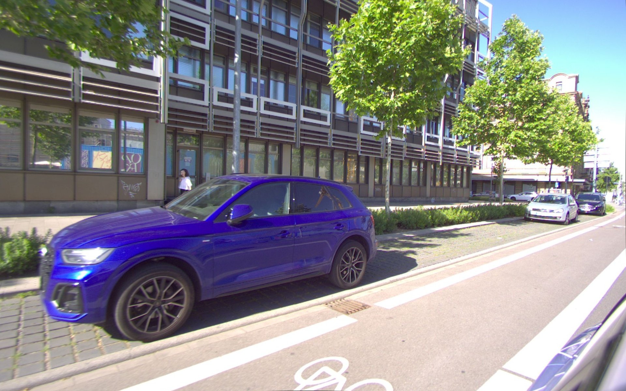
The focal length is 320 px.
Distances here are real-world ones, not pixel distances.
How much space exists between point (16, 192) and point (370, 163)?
62.7 ft

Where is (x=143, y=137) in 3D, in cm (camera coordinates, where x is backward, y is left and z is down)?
(-1205, 614, -192)

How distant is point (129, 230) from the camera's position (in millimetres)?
3177

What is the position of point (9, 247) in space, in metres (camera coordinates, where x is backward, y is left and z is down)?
(-4.63, 4.27, 0.76)

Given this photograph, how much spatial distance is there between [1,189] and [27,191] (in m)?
0.59

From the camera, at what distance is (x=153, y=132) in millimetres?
12209

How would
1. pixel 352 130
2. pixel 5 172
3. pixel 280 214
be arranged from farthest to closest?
pixel 352 130 > pixel 5 172 > pixel 280 214

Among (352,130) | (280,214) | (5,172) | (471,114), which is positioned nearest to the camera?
(280,214)

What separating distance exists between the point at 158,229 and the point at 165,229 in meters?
0.07

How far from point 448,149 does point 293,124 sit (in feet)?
52.9

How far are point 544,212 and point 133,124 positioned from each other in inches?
734

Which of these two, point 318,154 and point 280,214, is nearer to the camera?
point 280,214

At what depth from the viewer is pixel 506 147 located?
702 inches

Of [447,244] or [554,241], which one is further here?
[554,241]

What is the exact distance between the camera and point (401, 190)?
25712mm

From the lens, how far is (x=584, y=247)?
8.95 m

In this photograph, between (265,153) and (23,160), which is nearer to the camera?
(23,160)

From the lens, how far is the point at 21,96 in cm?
990

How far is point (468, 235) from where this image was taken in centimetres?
1016

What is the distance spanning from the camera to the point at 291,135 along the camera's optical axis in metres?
17.7

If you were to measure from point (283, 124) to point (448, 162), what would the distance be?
18418mm

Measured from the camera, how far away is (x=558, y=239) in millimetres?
10262

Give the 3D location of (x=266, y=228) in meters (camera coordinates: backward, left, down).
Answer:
(-3.95, 0.51, 0.43)
